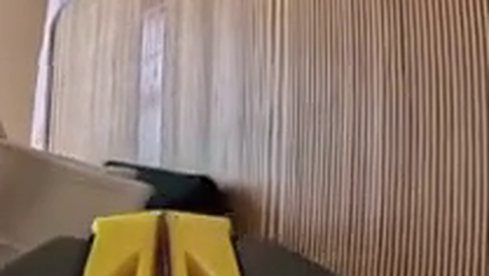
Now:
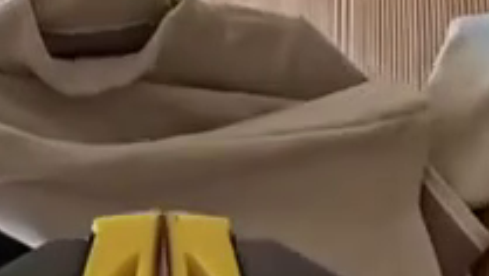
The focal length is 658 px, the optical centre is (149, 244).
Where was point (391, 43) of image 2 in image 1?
[323, 21]
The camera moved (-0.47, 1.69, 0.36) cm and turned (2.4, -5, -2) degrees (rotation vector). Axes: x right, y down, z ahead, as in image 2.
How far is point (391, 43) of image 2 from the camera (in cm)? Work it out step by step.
In image 1: (323, 21)
Lens distortion: too large to triangulate
Depth ≈ 82.3 cm
